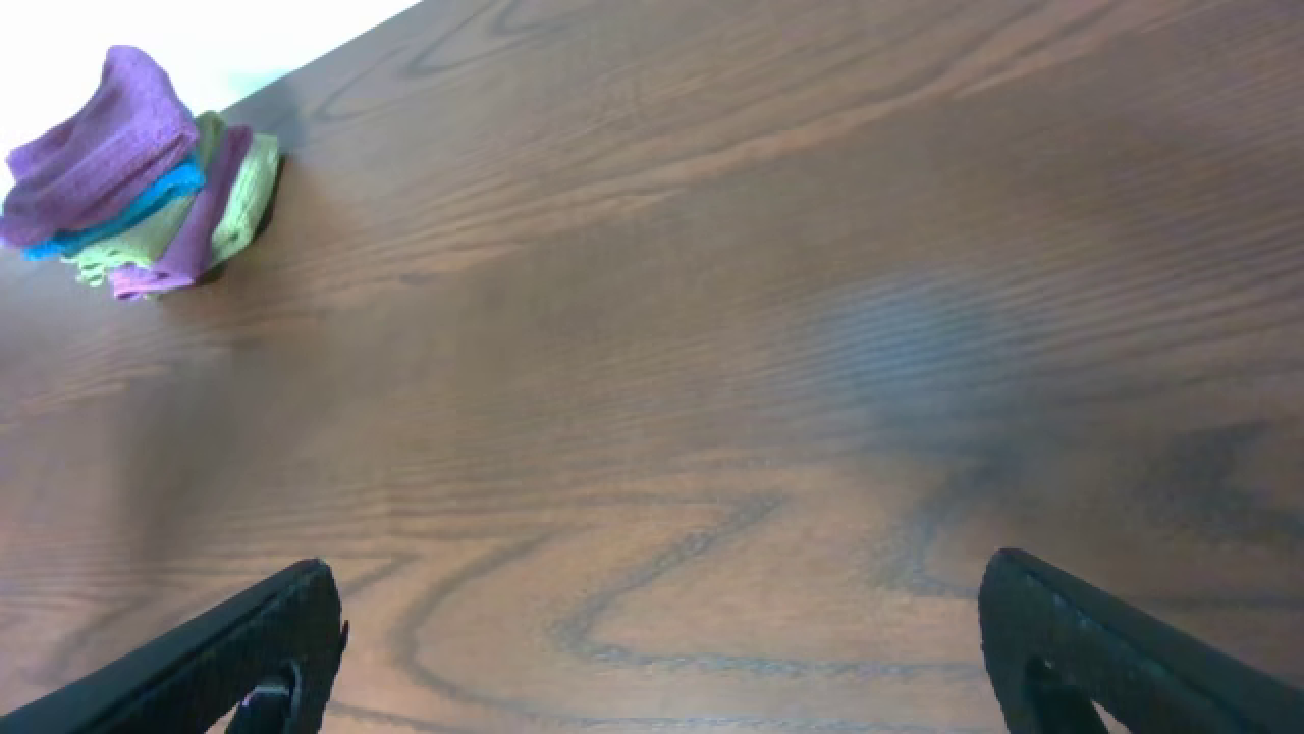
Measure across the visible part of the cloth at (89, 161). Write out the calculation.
Real size ≈ 8.7 cm
Endpoints: (54, 128), (131, 201)
Size in the image = √((131 − 54)² + (201 − 128)²) = 106 px
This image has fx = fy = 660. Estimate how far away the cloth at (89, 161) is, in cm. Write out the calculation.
Distance from the camera = focal length × real size ÷ size in the image = 660 × 8.7 ÷ 106 = 54.2 cm
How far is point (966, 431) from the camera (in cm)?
25.0
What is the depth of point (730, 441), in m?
0.291
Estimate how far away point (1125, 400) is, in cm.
23.1
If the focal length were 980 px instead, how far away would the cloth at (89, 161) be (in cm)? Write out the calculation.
Distance from the camera = focal length × real size ÷ size in the image = 980 × 8.7 ÷ 106 = 80.4 cm
